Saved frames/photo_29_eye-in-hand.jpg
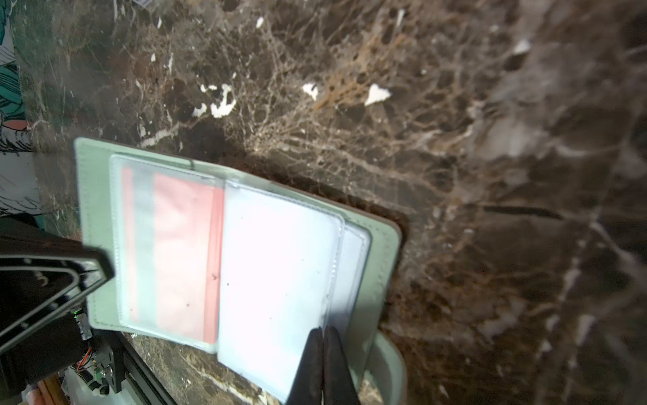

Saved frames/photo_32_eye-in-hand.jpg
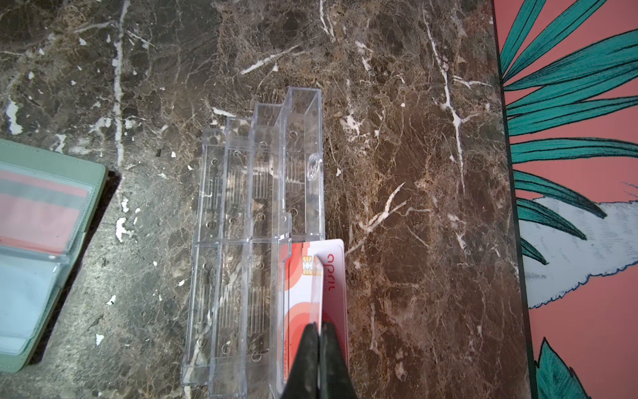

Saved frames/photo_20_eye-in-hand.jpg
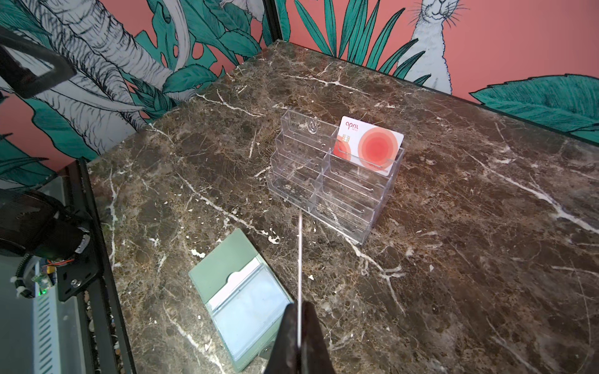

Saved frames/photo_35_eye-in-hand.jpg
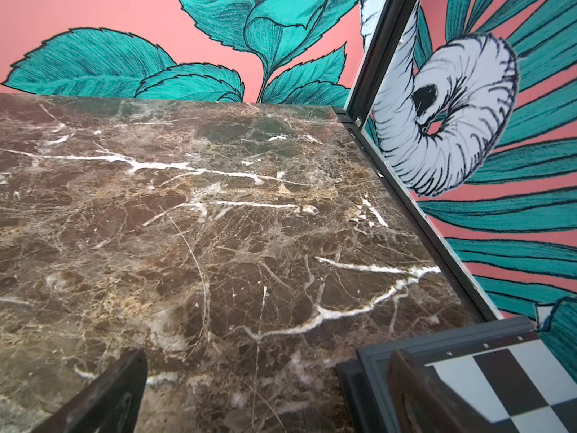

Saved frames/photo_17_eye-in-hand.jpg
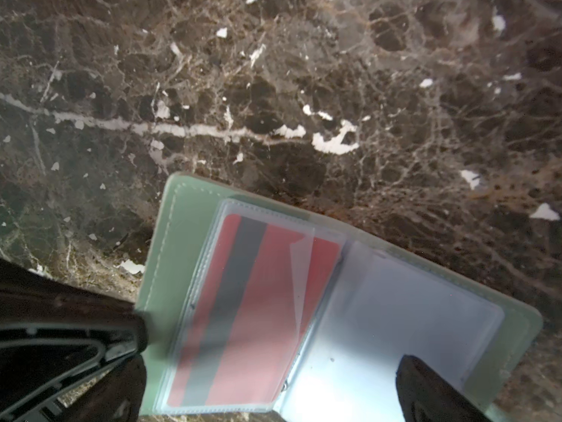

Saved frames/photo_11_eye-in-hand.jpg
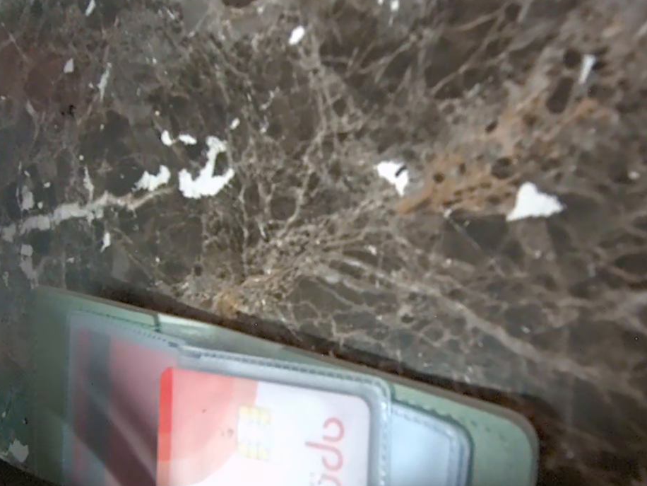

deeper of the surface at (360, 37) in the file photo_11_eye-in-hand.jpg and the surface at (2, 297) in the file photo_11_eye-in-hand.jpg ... The surface at (2, 297) in the file photo_11_eye-in-hand.jpg
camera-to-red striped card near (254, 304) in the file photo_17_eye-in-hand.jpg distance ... 10.2 cm
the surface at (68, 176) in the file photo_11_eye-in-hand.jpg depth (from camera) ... 17.3 cm
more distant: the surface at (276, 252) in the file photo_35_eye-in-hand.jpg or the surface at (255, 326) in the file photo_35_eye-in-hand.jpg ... The surface at (276, 252) in the file photo_35_eye-in-hand.jpg
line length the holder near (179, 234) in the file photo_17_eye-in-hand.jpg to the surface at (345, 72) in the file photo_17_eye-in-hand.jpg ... 9.8 cm
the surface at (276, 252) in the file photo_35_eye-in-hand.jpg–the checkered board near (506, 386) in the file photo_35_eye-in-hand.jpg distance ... 16.0 cm
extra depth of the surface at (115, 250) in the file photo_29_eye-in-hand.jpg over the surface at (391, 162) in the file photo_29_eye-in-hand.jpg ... 4.1 cm
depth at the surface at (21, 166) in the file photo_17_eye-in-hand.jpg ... 18.3 cm
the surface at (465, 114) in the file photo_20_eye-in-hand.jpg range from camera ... 40.9 cm
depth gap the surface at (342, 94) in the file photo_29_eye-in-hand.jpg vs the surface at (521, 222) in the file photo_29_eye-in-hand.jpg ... 2.3 cm
